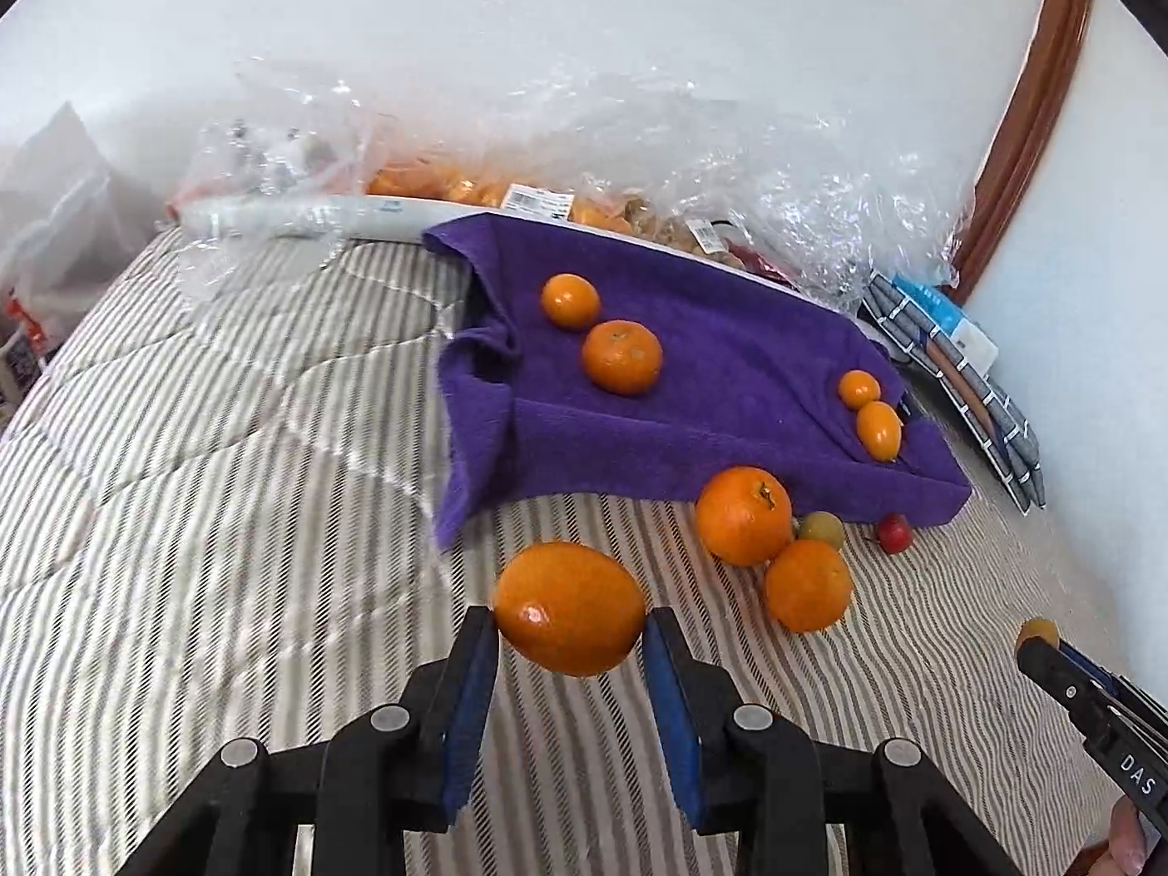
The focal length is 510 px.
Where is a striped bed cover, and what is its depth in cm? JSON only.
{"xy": [203, 497], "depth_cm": 16.5}
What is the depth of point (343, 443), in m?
0.203
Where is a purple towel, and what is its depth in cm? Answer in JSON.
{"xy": [745, 381], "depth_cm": 31.6}
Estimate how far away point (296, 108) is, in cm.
23.1
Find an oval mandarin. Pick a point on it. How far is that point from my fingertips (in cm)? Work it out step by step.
Where the fingertips would meet: pixel (568, 621), depth ~ 13.1 cm
Oval mandarin: pixel (568, 621), depth ~ 10.7 cm
Ahead = object depth - fingertip depth = 10.7 - 13.1 = -2.4 cm
Right of the fingertips ~ 0.0 cm
Down from the fingertips ~ -0.6 cm
Total distance = sqrt(ahead**2 + right**2 + down**2) = sqrt((-2.4)**2 + 0.0**2 + (-0.6)**2) = 2.5 cm
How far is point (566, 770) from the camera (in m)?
0.141
